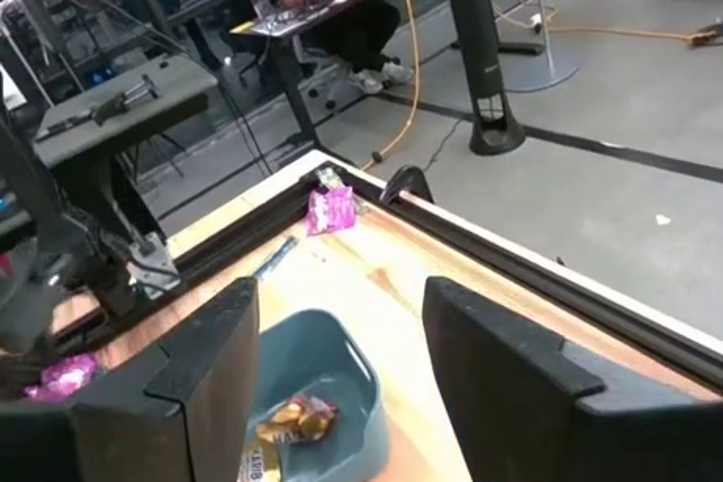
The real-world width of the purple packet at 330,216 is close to 6.7 centimeters.
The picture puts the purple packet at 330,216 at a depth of 73.0 centimeters.
